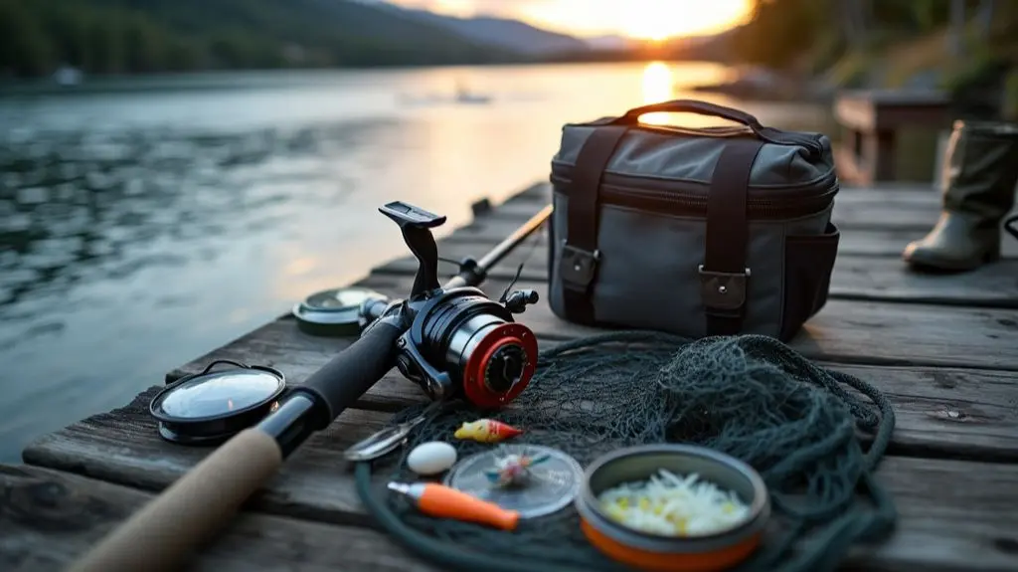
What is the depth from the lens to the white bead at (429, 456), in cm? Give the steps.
Edge pixels: (407, 464), (457, 452)
Real size across the line of sight ≈ 2.8 cm
Apparent size = √((457 − 407)² + (464 − 452)²) = 51 px
Focal length ≈ 850 px
Depth = focal length × real size / apparent size = 850 × 2.8 / 51 = 46.7 cm
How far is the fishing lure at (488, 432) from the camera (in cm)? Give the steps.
Edge pixels: (455, 432), (523, 432)
Real size across the line of sight ≈ 4.1 cm
Apparent size = 523 − 455 = 68 px
Depth = focal length × real size / apparent size = 850 × 4.1 / 68 = 51.2 cm
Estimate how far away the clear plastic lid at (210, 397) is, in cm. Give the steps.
Edge pixels: (151, 405), (285, 386)
Real size across the line of sight ≈ 8.4 cm
Apparent size = √((285 − 151)² + (405 − 386)²) = 135 px
Depth = focal length × real size / apparent size = 850 × 8.4 / 135 = 52.9 cm
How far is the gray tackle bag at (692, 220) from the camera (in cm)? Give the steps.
Edge pixels: (549, 231), (838, 231)
Real size across the line of sight ≈ 22.9 cm
Apparent size = 838 − 549 = 289 px
Depth = focal length × real size / apparent size = 850 × 22.9 / 289 = 67.4 cm
